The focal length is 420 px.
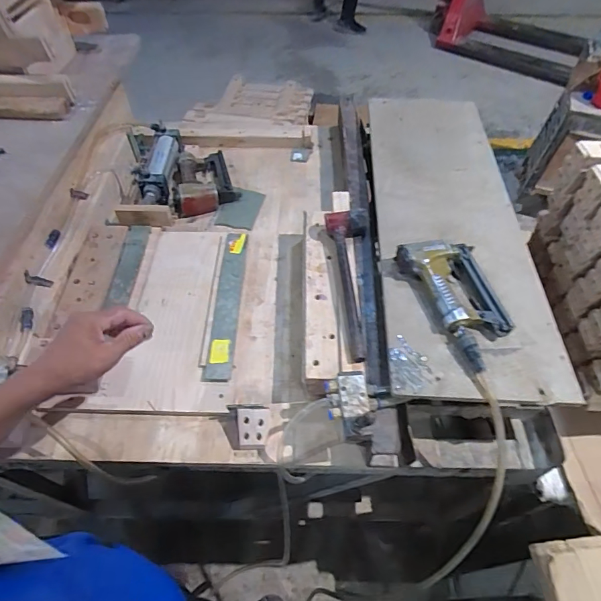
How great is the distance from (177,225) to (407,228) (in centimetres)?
57.5

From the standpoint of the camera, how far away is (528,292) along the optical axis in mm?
719

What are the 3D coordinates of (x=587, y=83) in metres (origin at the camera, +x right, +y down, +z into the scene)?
(1.189, -0.900, 1.722)

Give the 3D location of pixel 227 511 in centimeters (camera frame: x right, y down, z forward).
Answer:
(-19.6, 56.8, 111.8)

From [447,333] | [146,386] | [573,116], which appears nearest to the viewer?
[447,333]

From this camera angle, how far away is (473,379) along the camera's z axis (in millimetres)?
625

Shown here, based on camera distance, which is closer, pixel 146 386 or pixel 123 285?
pixel 146 386

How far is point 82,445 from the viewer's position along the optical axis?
0.695 metres

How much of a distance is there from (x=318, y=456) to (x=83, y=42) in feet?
5.301

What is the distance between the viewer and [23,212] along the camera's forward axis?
87.6 cm

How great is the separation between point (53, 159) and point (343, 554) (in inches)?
54.02

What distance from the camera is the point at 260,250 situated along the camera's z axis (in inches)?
38.82

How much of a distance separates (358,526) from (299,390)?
2.612ft

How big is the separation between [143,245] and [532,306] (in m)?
0.826

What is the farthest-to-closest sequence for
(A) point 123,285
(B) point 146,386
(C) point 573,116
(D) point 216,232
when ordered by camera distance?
(C) point 573,116, (D) point 216,232, (A) point 123,285, (B) point 146,386

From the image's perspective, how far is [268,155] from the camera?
47.97 inches

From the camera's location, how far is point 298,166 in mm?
1174

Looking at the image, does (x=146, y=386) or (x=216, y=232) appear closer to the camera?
(x=146, y=386)

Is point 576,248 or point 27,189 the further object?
point 27,189

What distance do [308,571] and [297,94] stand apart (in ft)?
7.990

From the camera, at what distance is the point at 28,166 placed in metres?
0.966

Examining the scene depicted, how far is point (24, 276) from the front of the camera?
80.2 centimetres

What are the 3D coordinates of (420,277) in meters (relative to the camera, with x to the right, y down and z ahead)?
(0.208, -0.040, 0.717)
